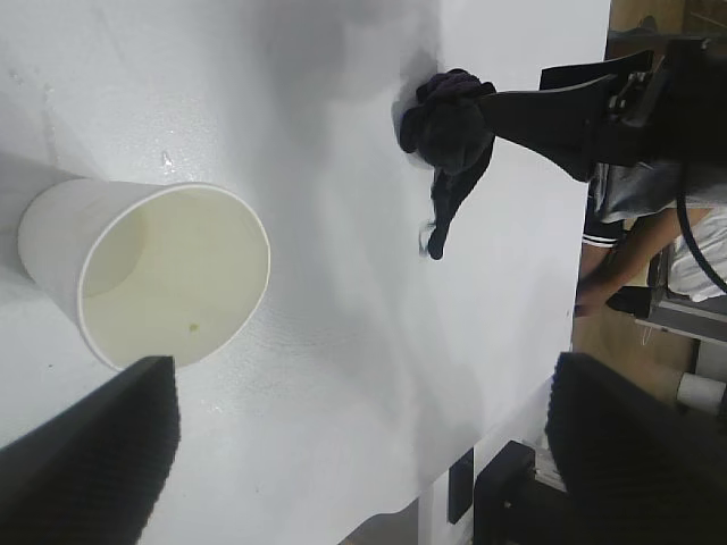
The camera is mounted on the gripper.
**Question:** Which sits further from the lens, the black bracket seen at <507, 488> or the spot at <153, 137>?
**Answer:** the black bracket seen at <507, 488>

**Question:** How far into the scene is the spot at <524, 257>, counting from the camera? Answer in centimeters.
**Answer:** 59.1 cm

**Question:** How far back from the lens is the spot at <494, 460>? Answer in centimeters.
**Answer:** 63.5 cm

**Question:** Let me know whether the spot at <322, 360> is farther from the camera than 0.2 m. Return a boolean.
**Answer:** true

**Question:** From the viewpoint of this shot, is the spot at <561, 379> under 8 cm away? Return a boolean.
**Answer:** false

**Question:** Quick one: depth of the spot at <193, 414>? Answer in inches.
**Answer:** 12.3 in

